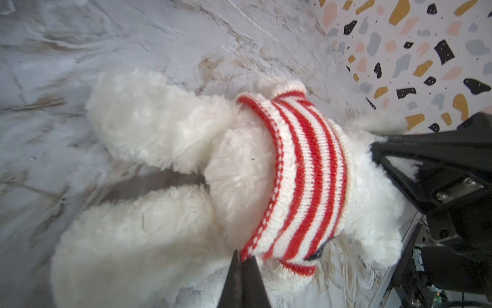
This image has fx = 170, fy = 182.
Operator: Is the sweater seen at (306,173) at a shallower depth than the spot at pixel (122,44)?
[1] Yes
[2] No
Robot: [1] Yes
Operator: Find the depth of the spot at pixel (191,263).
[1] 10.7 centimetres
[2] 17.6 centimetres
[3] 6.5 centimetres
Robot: [1] 10.7 centimetres
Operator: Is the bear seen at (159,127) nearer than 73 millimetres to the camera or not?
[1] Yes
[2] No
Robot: [2] No
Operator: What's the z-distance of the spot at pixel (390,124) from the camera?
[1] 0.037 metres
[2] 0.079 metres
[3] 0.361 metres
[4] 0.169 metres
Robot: [4] 0.169 metres
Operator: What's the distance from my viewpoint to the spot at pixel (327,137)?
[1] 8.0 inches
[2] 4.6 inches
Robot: [2] 4.6 inches
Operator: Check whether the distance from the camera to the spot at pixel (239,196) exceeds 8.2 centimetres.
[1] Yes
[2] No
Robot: [1] Yes
